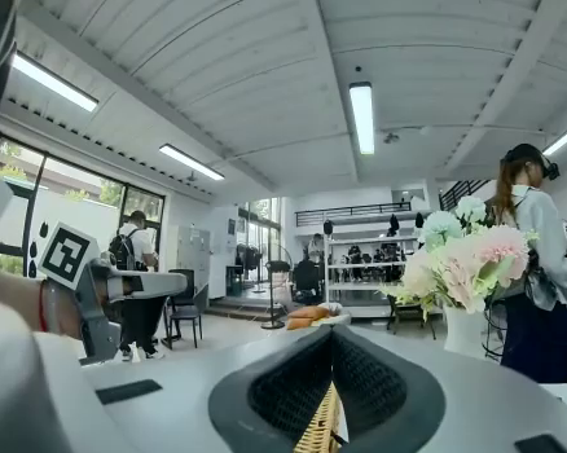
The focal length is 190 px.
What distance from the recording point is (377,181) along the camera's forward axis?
11.718 feet

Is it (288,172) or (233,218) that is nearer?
(288,172)

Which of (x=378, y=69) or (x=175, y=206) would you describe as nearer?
(x=378, y=69)

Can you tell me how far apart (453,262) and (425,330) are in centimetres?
292.1

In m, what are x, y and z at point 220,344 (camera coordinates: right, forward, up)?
(-0.940, 2.538, -1.628)

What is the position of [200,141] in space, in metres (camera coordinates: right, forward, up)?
(-1.217, 2.678, 1.180)

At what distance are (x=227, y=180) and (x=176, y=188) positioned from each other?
1.159 m

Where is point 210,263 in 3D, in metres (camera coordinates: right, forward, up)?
(-1.751, 4.662, -0.858)

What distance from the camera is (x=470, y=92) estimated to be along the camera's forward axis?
133.9 cm

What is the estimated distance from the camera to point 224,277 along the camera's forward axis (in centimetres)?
498.9

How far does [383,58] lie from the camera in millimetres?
1363

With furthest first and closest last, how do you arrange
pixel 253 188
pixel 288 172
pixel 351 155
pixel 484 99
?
pixel 253 188
pixel 288 172
pixel 351 155
pixel 484 99

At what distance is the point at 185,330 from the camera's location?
9.418 ft

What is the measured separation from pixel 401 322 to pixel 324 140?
3.112 meters

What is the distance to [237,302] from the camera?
4.344m

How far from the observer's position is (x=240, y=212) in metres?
5.200

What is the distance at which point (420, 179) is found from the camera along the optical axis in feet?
10.431

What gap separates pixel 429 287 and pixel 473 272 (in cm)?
5.3

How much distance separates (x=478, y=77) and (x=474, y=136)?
1.084 m

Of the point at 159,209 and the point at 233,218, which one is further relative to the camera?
the point at 233,218

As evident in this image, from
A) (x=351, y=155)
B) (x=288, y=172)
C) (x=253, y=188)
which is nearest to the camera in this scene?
(x=351, y=155)

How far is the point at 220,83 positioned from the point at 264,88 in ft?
1.579

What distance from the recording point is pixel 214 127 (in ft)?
8.639
